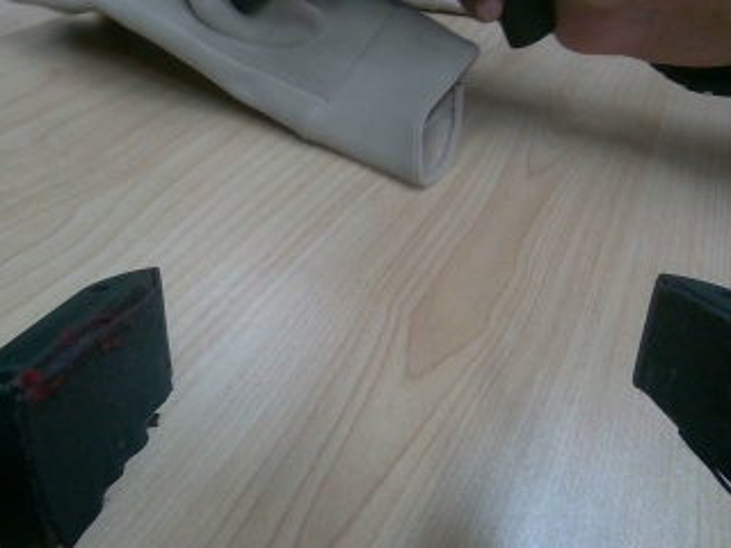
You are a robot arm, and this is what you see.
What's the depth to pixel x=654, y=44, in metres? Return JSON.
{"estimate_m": 0.221}
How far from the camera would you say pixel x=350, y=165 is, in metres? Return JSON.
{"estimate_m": 0.216}
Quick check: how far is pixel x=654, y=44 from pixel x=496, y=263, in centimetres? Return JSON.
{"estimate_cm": 13.1}
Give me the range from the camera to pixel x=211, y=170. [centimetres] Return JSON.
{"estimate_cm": 20.2}
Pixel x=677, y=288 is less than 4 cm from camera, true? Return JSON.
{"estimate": false}
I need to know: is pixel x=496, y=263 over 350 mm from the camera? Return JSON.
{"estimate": false}
